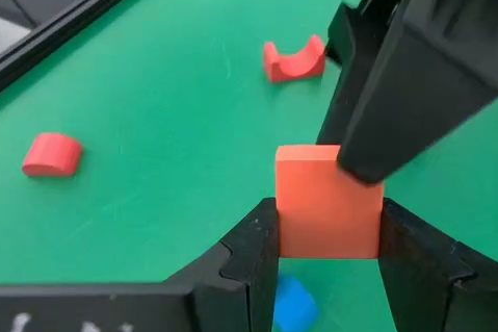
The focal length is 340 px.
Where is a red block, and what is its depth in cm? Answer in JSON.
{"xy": [53, 156], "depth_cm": 27.0}
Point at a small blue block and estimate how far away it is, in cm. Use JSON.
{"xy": [295, 308], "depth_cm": 22.4}
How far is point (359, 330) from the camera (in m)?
0.24
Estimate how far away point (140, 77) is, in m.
0.35
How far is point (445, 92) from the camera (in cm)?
7.5
